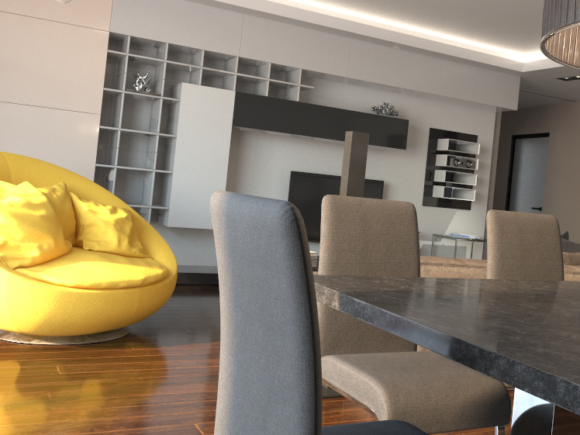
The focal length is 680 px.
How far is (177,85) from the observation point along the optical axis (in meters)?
6.27

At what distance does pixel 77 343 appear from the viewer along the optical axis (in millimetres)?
3923

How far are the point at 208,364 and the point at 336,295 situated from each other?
90.5 inches

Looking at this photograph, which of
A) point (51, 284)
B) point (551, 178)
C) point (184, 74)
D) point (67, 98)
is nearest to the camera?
point (51, 284)

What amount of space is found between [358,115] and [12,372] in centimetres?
438

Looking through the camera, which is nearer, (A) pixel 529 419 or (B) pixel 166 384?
(A) pixel 529 419

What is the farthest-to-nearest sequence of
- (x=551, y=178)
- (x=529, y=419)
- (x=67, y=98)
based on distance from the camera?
(x=551, y=178), (x=67, y=98), (x=529, y=419)

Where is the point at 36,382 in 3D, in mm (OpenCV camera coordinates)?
(-1109, 724, 3220)

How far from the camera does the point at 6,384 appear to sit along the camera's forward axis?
10.4 feet

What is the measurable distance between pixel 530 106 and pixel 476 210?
2840 mm

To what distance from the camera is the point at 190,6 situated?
6.10 m

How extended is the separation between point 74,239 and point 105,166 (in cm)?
159

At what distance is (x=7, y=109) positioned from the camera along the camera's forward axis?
5621mm

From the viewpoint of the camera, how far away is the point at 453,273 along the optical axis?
11.2 ft

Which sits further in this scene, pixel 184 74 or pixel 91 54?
pixel 184 74

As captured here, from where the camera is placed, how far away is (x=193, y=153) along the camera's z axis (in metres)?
6.23

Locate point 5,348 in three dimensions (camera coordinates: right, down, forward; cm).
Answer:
(-144, 66, 374)

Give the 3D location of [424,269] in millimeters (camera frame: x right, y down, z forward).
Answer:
(671, 260, 3373)

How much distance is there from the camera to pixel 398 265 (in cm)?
230

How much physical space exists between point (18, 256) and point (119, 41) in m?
3.07

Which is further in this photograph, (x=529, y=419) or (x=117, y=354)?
(x=117, y=354)

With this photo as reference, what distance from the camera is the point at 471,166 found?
25.3ft

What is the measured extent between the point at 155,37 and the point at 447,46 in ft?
9.74
